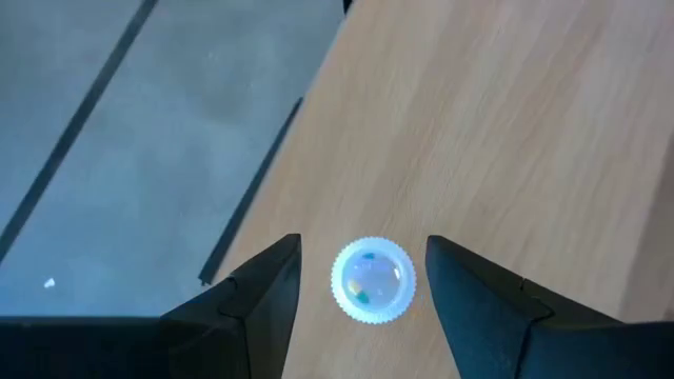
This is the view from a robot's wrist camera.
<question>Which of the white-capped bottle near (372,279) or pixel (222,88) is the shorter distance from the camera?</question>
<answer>the white-capped bottle near (372,279)</answer>
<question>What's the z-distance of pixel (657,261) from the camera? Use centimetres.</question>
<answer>around 16.6 cm</answer>
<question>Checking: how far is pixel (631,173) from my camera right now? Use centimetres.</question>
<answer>around 17.6 cm</answer>
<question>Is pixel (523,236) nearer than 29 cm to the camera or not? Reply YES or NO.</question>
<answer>YES</answer>
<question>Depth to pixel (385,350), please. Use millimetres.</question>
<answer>around 175 mm</answer>
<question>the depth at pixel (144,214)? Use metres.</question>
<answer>around 1.082 m</answer>
